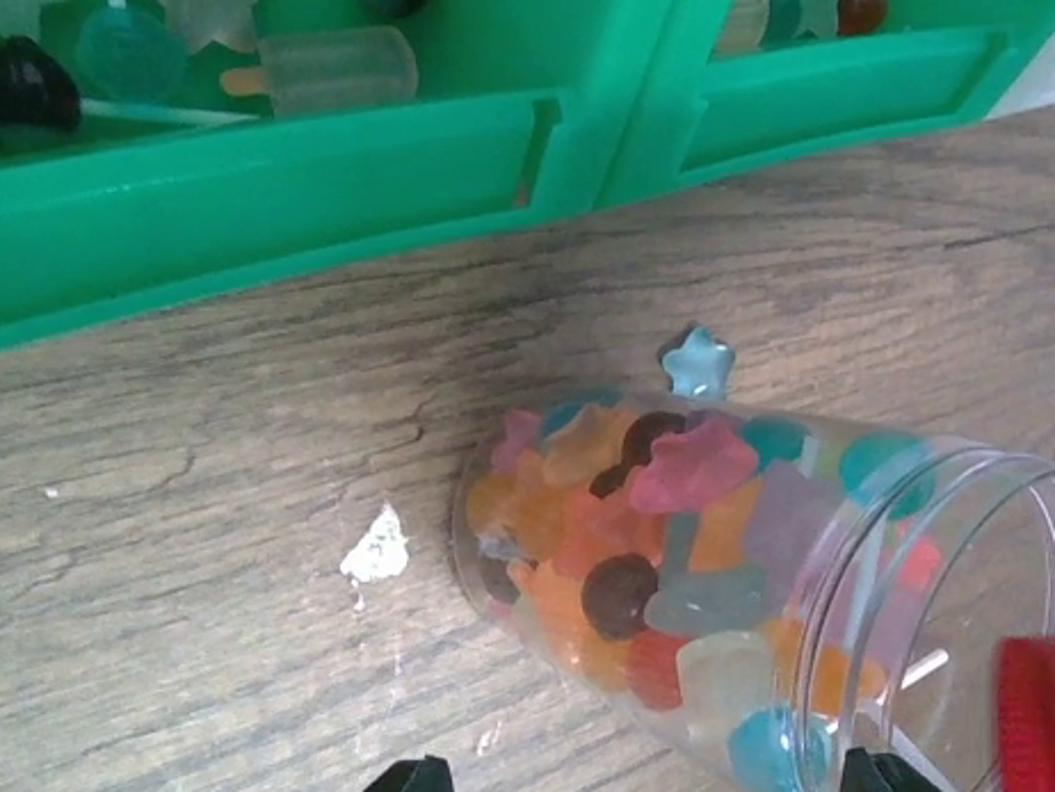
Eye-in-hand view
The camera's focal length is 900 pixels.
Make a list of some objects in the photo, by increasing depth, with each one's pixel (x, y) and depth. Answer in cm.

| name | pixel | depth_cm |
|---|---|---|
| orange candy | [784, 637] | 12.4 |
| orange candy | [718, 546] | 13.7 |
| pink star candy | [690, 471] | 14.9 |
| dark brown round candy | [615, 594] | 15.0 |
| orange candy | [594, 530] | 15.8 |
| dark brown round candy | [610, 480] | 16.1 |
| dark brown round candy | [638, 441] | 16.3 |
| orange candy | [556, 599] | 16.4 |
| orange candy | [588, 446] | 17.1 |
| orange candy | [535, 512] | 17.2 |
| dark brown round candy | [494, 574] | 18.3 |
| orange candy | [487, 503] | 18.5 |
| pink star candy | [521, 430] | 18.9 |
| blue star candy | [699, 368] | 22.8 |

